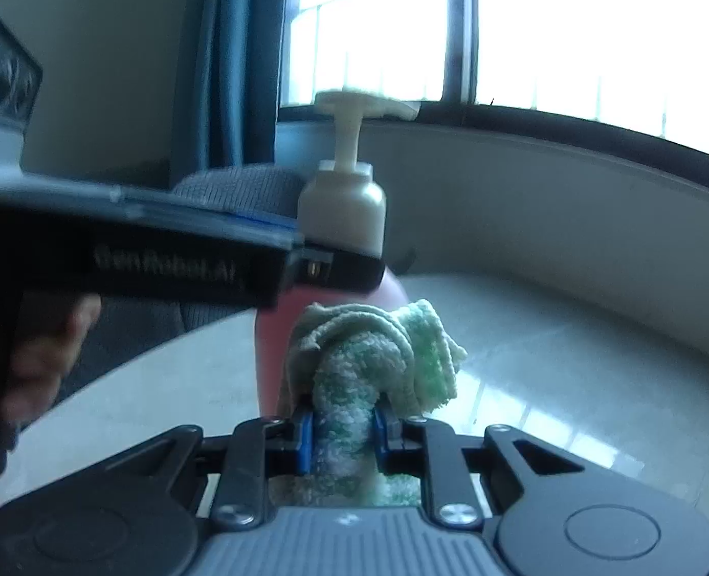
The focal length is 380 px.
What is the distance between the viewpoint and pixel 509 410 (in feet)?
1.142

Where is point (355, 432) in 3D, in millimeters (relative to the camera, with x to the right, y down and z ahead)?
(0, 41, 102)

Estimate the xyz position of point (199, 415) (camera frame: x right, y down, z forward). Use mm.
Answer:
(-146, 117, 323)

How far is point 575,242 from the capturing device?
629 mm

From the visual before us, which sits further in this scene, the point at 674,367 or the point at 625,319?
the point at 625,319

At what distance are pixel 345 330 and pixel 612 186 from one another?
66.7 cm

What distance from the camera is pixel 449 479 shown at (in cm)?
6.9

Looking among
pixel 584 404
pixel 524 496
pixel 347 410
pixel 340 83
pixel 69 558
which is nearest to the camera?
pixel 69 558

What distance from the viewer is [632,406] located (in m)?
0.348

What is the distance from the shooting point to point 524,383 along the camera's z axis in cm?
39.4

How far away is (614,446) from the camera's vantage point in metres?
0.286

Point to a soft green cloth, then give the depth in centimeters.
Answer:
(377, 358), 11.3 centimeters

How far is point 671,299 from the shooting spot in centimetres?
51.0

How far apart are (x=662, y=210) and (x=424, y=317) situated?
0.642 meters

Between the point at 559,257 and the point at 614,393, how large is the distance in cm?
34.9

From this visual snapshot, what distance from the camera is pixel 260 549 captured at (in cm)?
4.8

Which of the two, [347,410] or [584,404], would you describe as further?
[584,404]
